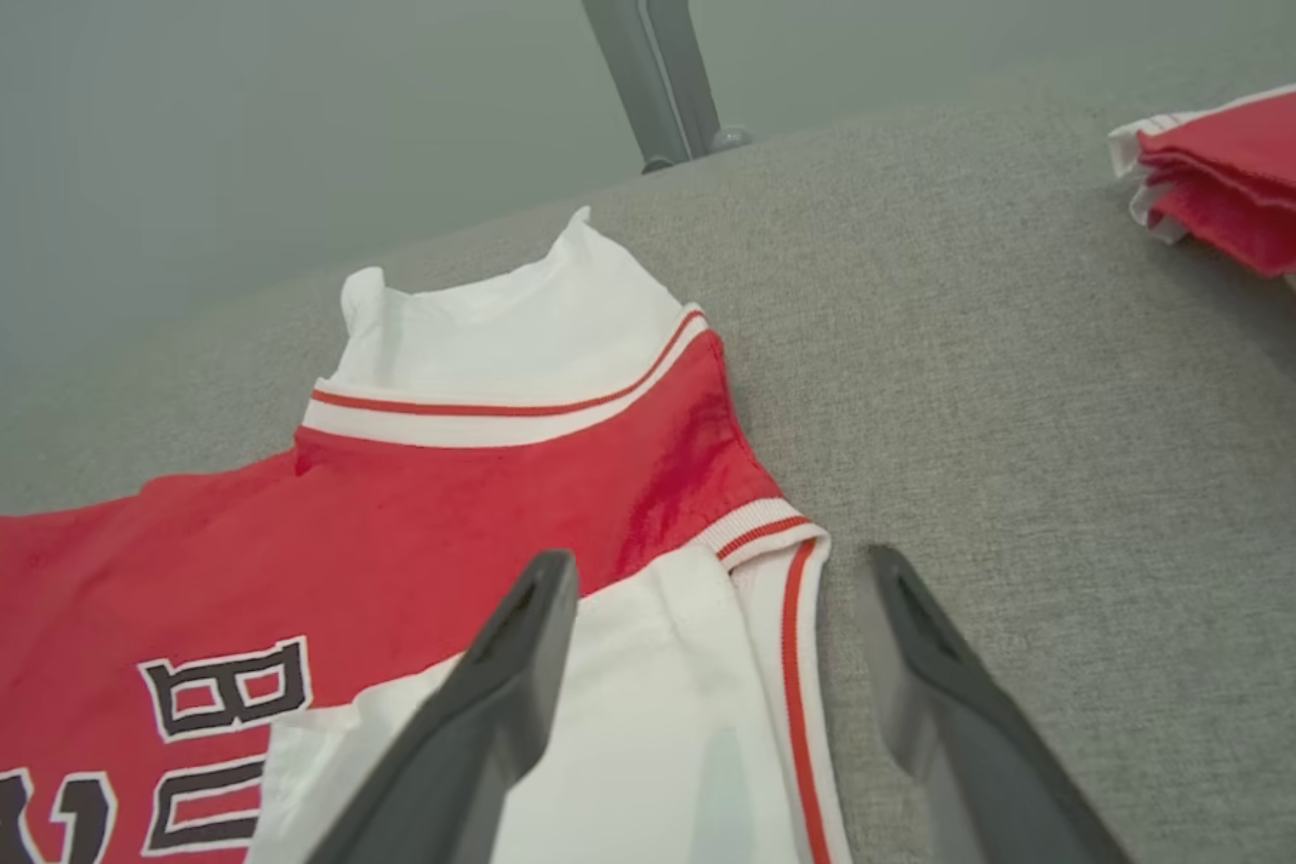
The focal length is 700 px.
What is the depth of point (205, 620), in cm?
22.1
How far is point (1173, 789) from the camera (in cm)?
13.4
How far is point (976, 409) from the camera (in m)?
0.194
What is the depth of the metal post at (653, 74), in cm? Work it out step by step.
True size ≈ 7.5 cm
Edge pixels: (616, 88), (702, 57)
Apparent size = sqrt((702 - 616)^2 + (88 - 57)^2) = 91 px
Depth = focal length * true size / apparent size = 700 * 7.5 / 91 = 57.7 cm
